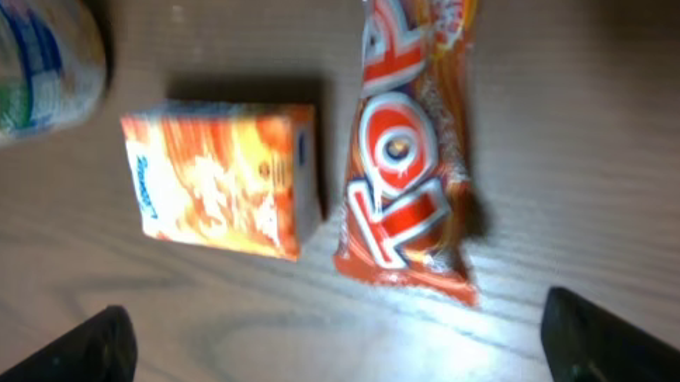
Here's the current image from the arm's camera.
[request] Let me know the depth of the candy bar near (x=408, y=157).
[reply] about 5.3 inches
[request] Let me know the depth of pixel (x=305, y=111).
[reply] about 6.4 inches
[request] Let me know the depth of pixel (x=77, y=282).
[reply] about 10.4 inches
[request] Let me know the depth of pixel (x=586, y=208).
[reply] about 5.9 inches
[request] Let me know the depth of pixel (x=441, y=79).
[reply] about 5.3 inches
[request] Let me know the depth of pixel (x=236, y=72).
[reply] about 6.9 inches
